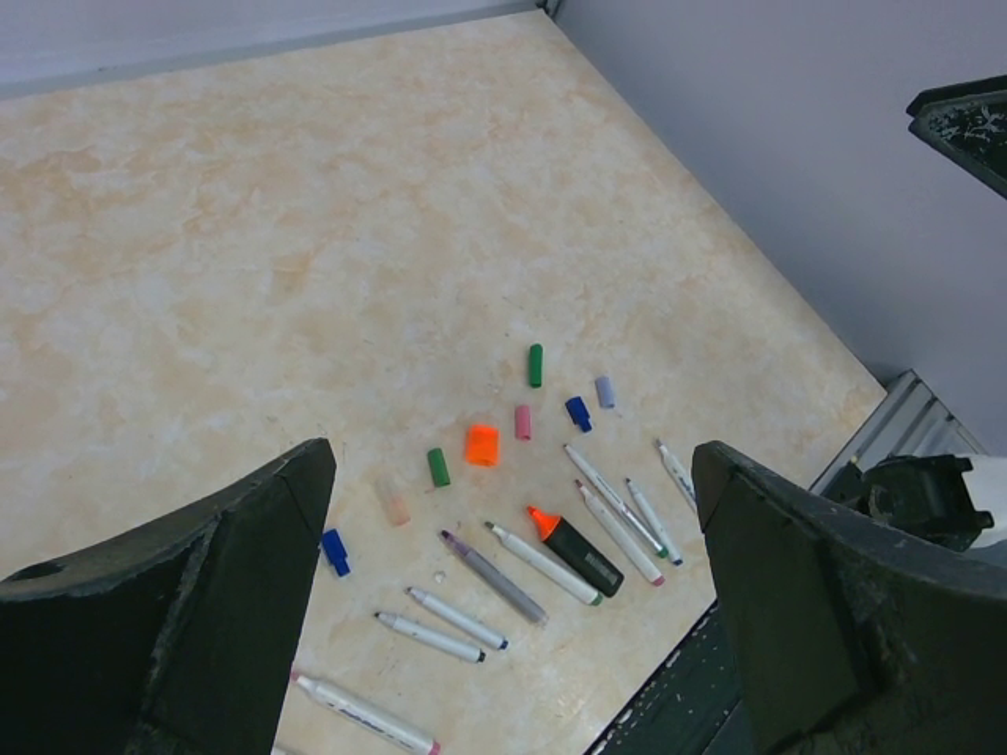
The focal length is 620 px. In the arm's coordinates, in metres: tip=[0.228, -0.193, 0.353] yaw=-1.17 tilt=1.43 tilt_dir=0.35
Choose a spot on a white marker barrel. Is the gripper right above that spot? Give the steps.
White marker barrel: at (397, 622)
Going straight down, the gripper lands at: (364, 647)
Gap right in the picture ≈ 0.020 m
Gap up in the picture ≈ 0.017 m
Picture right, in the arm's axes = (cos(yaw), sin(yaw)) = (cos(-1.17), sin(-1.17)) = (0.390, -0.921)
Picture up, in the arm's axes = (-sin(yaw), cos(yaw)) = (0.921, 0.390)
Move = gap right × picture right + gap up × picture up = 0.020 × (0.390, -0.921) + 0.017 × (0.921, 0.390) = (0.023, -0.012) m
Target = tip + move = (0.228, -0.193) + (0.023, -0.012) = (0.251, -0.205) m
Length of the move = √(0.023² + (-0.012)²) = 0.026 m
Lined up (within 0.02 m)? 0.026 ≥ 0.02, so no
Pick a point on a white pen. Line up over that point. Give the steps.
White pen: at (474, 628)
Going straight down, the gripper lands at: (364, 647)
Gap right in the picture ≈ 0.077 m
Gap up in the picture ≈ 0.017 m
Picture right, in the arm's axes = (cos(yaw), sin(yaw)) = (cos(-1.17), sin(-1.17)) = (0.390, -0.921)
Picture up, in the arm's axes = (-sin(yaw), cos(yaw)) = (0.921, 0.390)
Move = gap right × picture right + gap up × picture up = 0.077 × (0.390, -0.921) + 0.017 × (0.921, 0.390) = (0.046, -0.064) m
Target = tip + move = (0.228, -0.193) + (0.046, -0.064) = (0.274, -0.257) m
Length of the move = √(0.046² + (-0.064)²) = 0.079 m
Lined up to begin with (within 0.02 m)? 0.079 ≥ 0.02, so no
